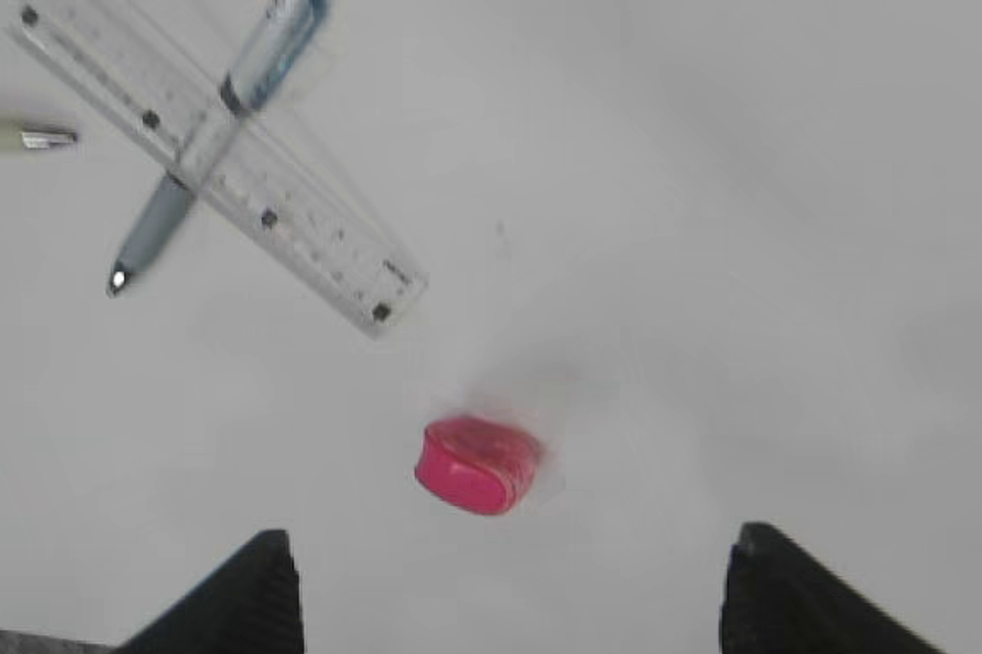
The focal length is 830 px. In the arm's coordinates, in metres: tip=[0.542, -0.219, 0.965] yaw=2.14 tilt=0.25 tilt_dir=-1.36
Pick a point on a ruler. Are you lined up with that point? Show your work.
Ruler: at (109, 51)
Spot straight below the gripper: (613, 284)
Error right in the picture ≈ -0.172 m
Error up in the picture ≈ 0.072 m
Picture right, in the arm's axes = (cos(yaw), sin(yaw)) = (cos(2.14), sin(2.14)) = (-0.539, 0.842)
Picture up, in the arm's axes = (-sin(yaw), cos(yaw)) = (-0.842, -0.539)
Move = error right * picture right + error up * picture up = -0.172 * (-0.539, 0.842) + 0.072 * (-0.842, -0.539) = (0.032, -0.184) m
New position = tip + move = (0.542, -0.219) + (0.032, -0.184) = (0.574, -0.403) m
Length of the move = sqrt(0.032^2 + (-0.184)^2) = 0.187 m
Lined up (within 0.02 m)? 0.187 >= 0.02, so no
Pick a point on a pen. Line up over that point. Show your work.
Pen: at (165, 211)
Spot straight below the gripper: (613, 284)
Error right in the picture ≈ -0.158 m
Error up in the picture ≈ 0.019 m
Picture right, in the arm's axes = (cos(yaw), sin(yaw)) = (cos(2.14), sin(2.14)) = (-0.539, 0.842)
Picture up, in the arm's axes = (-sin(yaw), cos(yaw)) = (-0.842, -0.539)
Move = error right * picture right + error up * picture up = -0.158 * (-0.539, 0.842) + 0.019 * (-0.842, -0.539) = (0.069, -0.143) m
New position = tip + move = (0.542, -0.219) + (0.069, -0.143) = (0.611, -0.362) m
Length of the move = sqrt(0.069^2 + (-0.143)^2) = 0.159 m
Lined up already (within 0.02 m)? 0.159 >= 0.02, so no
